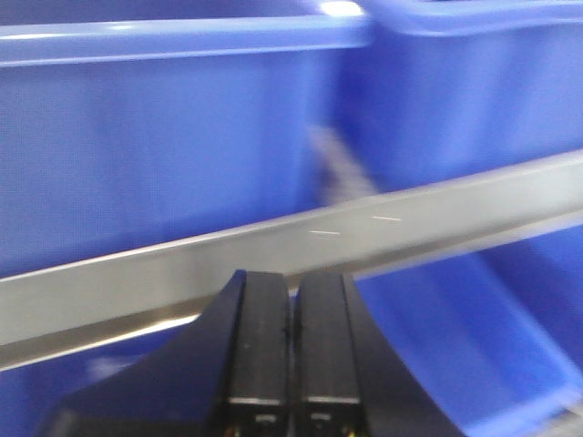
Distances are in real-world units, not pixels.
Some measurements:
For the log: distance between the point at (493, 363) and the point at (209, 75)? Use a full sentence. The real-world distance between the point at (493, 363) and the point at (209, 75) is approximately 30.8 inches.
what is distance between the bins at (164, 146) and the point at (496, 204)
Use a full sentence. The real-world distance between the bins at (164, 146) and the point at (496, 204) is approximately 12.1 inches.
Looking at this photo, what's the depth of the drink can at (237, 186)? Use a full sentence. I'd need a view that shows the drink can, and this one doesn't.
